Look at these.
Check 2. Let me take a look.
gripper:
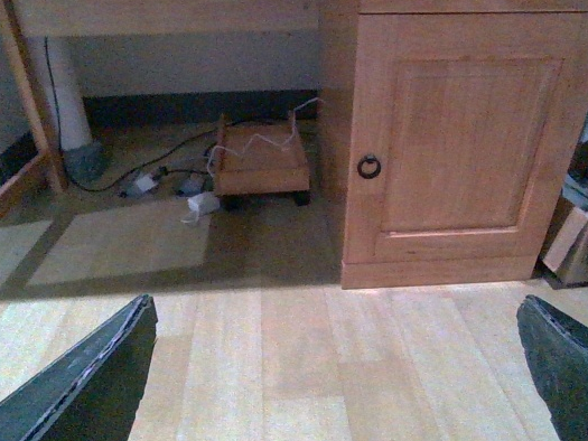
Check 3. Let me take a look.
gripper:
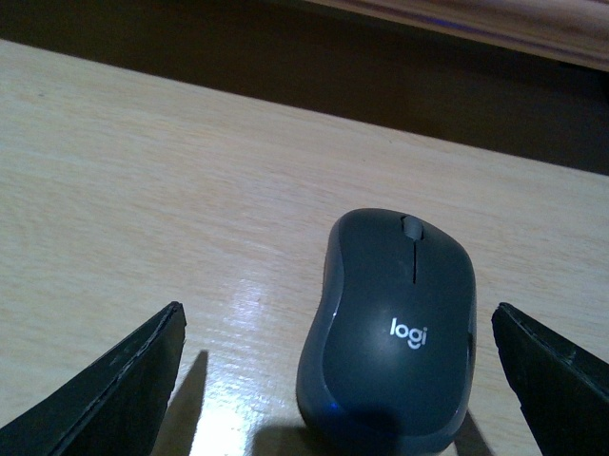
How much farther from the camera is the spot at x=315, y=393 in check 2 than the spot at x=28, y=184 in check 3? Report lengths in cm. 56.8 centimetres
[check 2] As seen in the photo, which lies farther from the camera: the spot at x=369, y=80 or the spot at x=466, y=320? The spot at x=466, y=320
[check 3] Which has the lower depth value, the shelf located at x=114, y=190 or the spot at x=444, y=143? The shelf located at x=114, y=190
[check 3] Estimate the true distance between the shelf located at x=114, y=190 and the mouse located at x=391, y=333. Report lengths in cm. 12.7 centimetres
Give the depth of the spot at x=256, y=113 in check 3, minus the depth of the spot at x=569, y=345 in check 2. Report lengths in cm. 11.8 centimetres
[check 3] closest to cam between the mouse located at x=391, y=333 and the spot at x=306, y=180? The mouse located at x=391, y=333
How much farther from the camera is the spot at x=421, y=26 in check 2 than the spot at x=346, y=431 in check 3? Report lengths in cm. 57.2 centimetres
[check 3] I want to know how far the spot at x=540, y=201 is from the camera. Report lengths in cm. 19.8 centimetres
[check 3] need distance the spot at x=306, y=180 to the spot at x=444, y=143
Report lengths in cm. 8.8 centimetres
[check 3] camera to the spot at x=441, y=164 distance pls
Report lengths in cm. 20.3 centimetres
